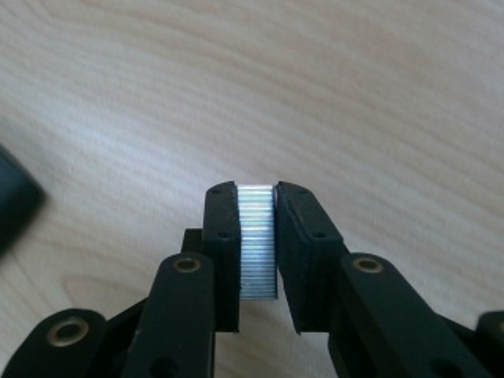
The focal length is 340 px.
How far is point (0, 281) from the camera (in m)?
0.128
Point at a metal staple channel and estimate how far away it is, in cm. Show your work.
Position in the image: (257, 276)
Endpoints: (256, 186), (258, 298)
Apparent span = √((258 - 256)² + (298 - 186)²) = 112 px
Actual span ≈ 3.3 cm
Distance from the camera = focal length × actual span / apparent span = 340 × 3.3 / 112 = 10.0 cm
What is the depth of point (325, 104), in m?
0.149
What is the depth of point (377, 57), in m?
0.156
